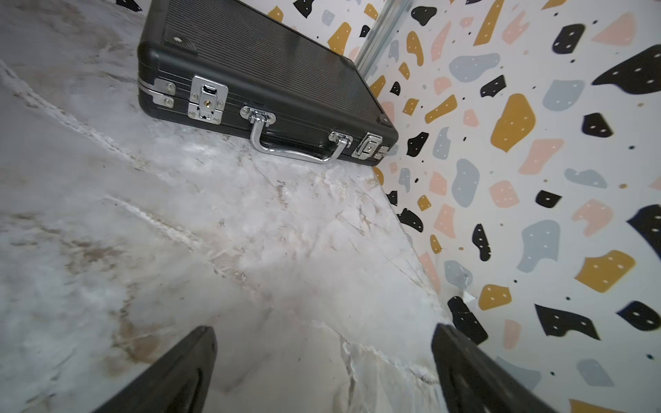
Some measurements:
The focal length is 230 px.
Only counting the approach direction, the large black briefcase is forward of the fingertip plane by 8 inches.
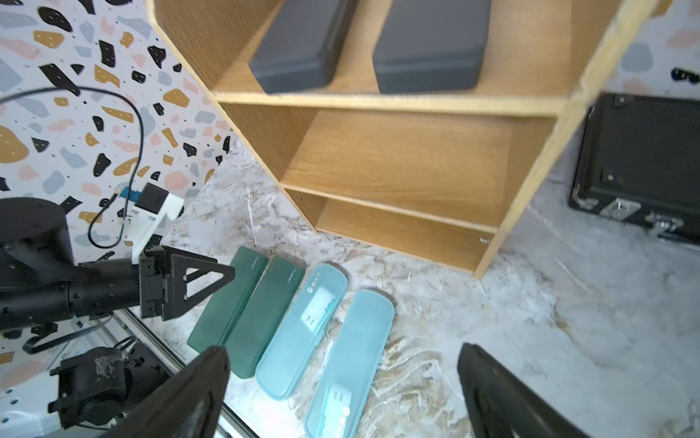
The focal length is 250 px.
Only counting the approach direction, the grey pencil cases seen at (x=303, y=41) are forward of the fingertip plane by 7 inches.
